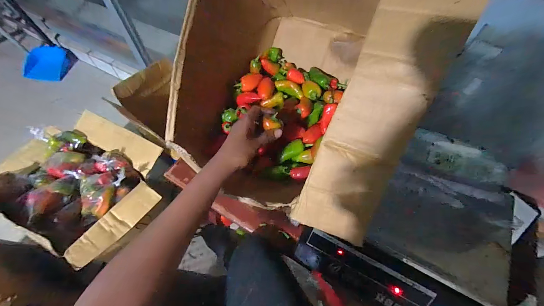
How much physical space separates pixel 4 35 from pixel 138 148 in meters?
1.795

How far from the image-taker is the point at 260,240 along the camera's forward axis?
21.58 inches

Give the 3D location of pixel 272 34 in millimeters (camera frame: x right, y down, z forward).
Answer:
(3, -315, 619)

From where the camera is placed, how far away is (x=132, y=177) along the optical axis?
2.323ft

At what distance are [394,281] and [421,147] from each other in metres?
0.354

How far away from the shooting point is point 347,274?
1.543 ft

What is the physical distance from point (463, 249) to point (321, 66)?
491mm

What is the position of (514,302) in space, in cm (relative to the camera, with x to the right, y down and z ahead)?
(48.2, 29.8, 46.6)

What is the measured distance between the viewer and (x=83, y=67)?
1.598 m

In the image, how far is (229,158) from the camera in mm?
340

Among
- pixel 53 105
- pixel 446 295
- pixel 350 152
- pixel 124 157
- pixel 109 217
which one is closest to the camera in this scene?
pixel 350 152

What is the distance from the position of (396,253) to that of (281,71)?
1.577 ft

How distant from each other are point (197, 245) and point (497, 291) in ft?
2.912

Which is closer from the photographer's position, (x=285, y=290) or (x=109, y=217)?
(x=285, y=290)

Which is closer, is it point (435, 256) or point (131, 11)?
point (435, 256)

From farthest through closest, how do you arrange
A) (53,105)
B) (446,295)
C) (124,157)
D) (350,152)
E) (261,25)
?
1. (53,105)
2. (124,157)
3. (261,25)
4. (446,295)
5. (350,152)

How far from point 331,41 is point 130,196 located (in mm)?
711

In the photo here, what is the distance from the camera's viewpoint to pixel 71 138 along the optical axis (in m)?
0.786

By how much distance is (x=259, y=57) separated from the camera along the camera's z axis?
23.56 inches

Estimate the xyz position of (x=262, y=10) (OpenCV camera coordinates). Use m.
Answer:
(-0.022, -0.344, 0.565)

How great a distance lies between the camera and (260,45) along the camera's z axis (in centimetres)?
61.9

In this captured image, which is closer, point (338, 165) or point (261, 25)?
point (338, 165)

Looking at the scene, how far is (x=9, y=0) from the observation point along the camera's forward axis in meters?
1.683
